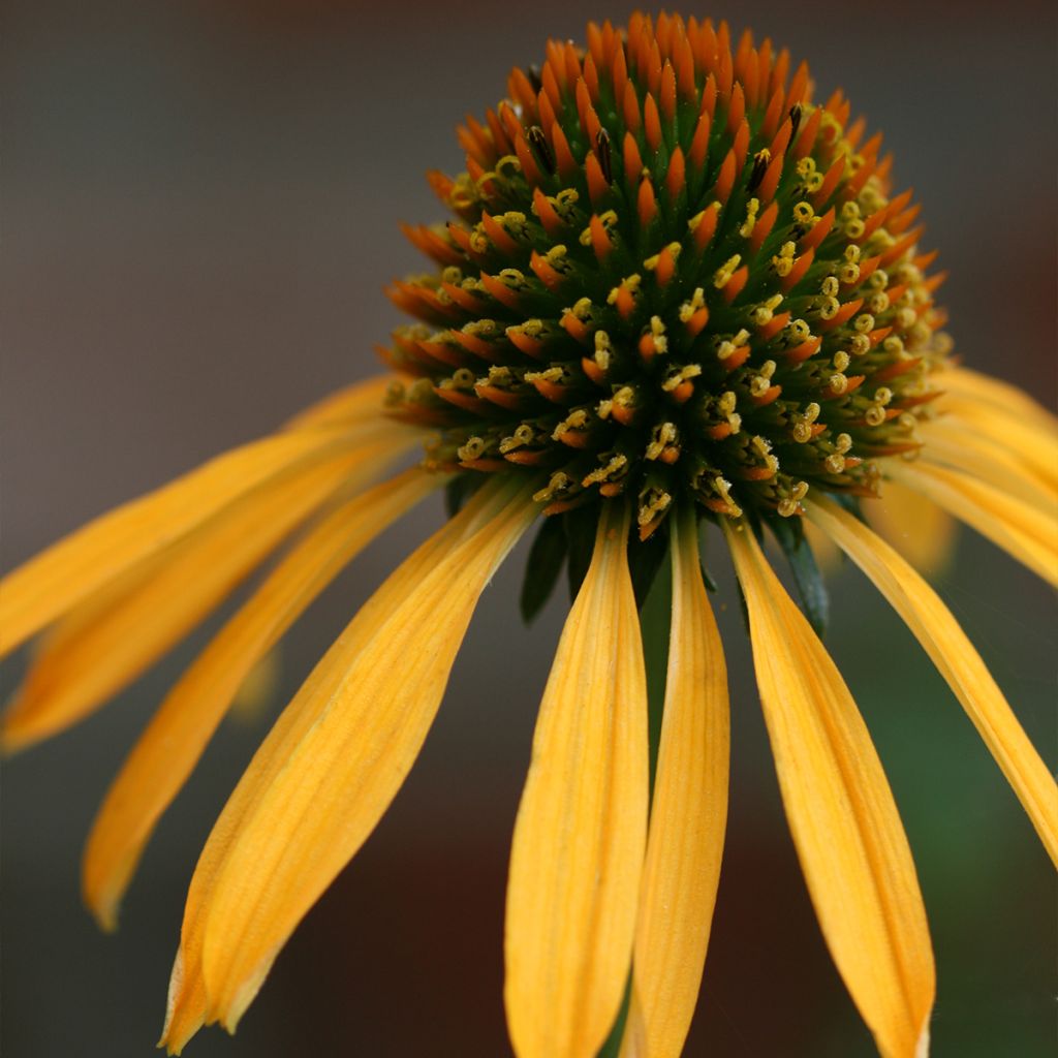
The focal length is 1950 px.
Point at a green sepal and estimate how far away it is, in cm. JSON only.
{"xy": [803, 571], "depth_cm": 12.5}
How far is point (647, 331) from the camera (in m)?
0.12
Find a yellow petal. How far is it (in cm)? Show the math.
Position in the image: (281, 747)
Edges: (159, 1044), (480, 489)
Span in pixels = sqrt((480 - 159)^2 + (1044 - 489)^2) = 641 px
Actual span ≈ 3.7 cm
Distance from the camera = focal length * actual span / span in pixels = 1950 * 3.7 / 641 = 11.3 cm
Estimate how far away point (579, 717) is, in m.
0.11
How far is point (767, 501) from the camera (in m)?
0.12
